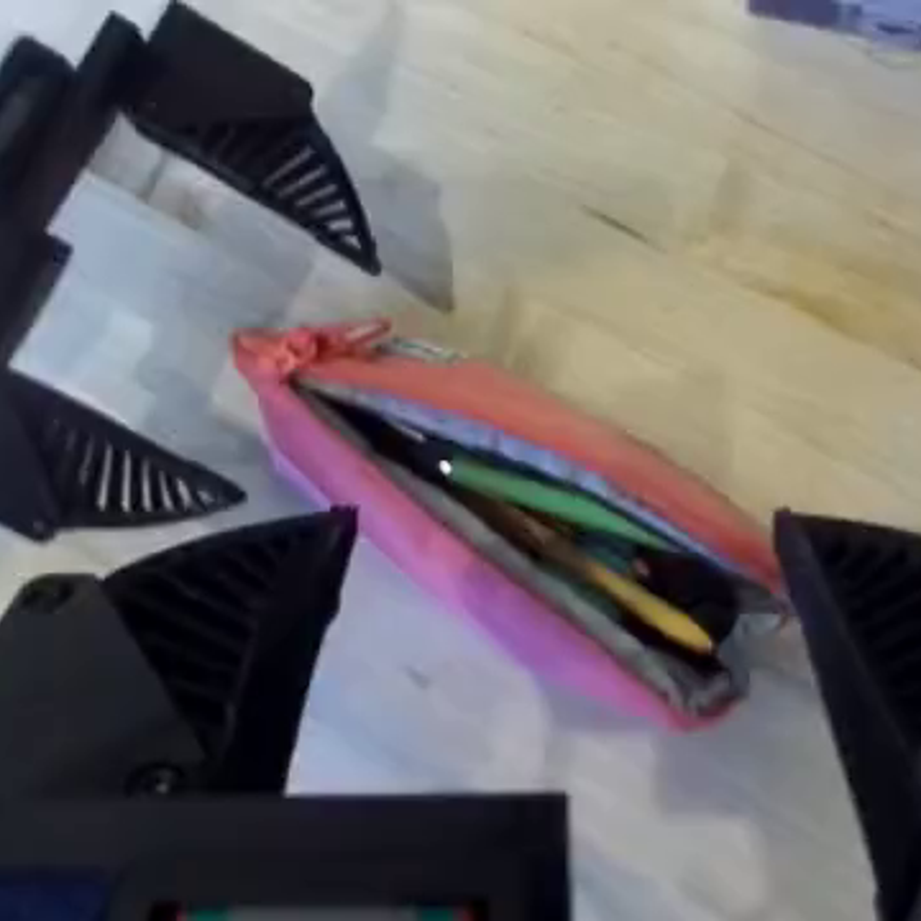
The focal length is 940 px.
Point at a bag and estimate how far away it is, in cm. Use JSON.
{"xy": [349, 382], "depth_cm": 32.0}
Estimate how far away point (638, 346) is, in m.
0.398
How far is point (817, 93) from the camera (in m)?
0.395
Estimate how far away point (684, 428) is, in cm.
39.1
